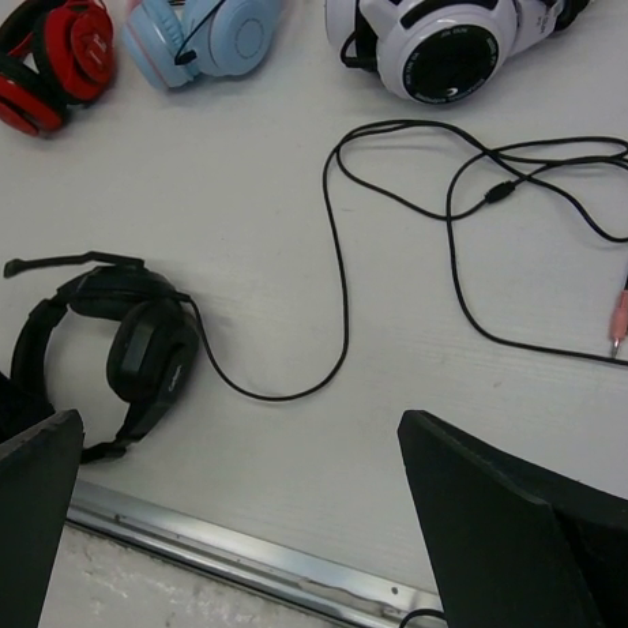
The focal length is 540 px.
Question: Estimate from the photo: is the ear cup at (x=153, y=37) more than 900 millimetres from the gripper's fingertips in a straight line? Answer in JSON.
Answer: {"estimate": false}

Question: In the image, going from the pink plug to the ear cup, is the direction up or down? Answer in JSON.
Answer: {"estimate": "up"}

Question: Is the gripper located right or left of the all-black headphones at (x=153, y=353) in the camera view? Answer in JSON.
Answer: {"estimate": "right"}

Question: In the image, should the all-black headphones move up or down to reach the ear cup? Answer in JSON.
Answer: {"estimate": "up"}

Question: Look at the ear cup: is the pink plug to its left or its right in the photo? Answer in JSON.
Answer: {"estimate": "right"}

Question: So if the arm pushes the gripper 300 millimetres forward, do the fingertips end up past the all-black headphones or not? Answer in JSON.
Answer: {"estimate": true}

